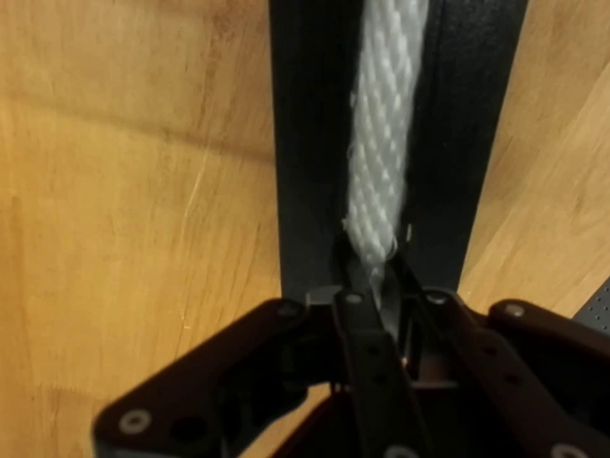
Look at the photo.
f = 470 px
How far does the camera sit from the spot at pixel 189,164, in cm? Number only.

21.3

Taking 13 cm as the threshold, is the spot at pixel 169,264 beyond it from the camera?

yes

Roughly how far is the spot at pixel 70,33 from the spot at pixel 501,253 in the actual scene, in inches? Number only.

8.7

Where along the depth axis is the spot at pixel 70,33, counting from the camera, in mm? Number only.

180

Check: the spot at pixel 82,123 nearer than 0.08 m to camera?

no

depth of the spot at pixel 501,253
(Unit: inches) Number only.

9.6

